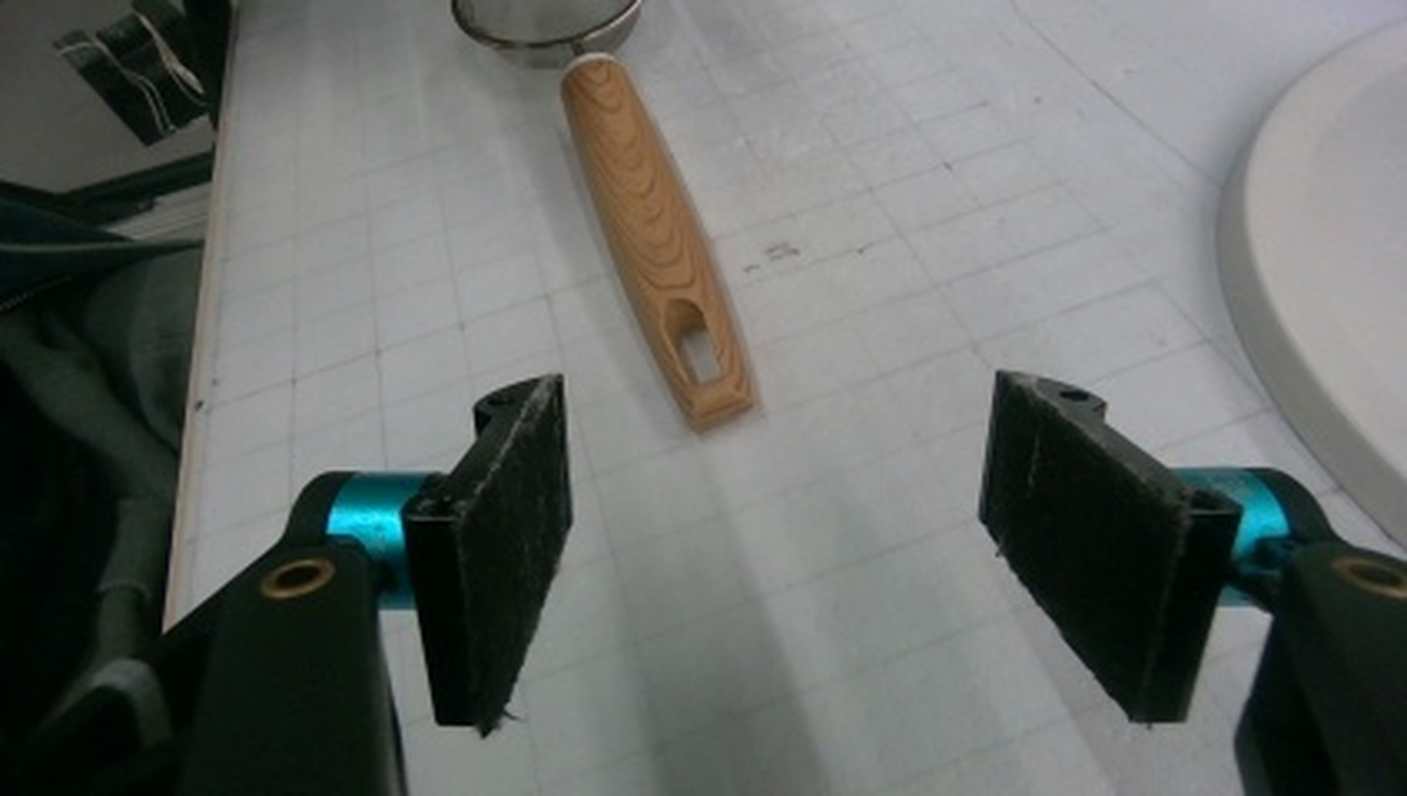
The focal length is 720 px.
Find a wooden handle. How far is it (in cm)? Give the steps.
Pixel: (648, 217)
Opposite edges: (615, 255), (695, 222)
Size in pixels = sqrt((695 - 615)**2 + (255 - 222)**2) = 87 px
Real size ~ 2.1 cm
Distance from the camera = focal length * real size / size in pixels = 720 * 2.1 / 87 = 17.4 cm
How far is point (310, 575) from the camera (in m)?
0.066
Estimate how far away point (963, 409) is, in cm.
16.2
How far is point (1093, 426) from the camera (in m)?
0.081
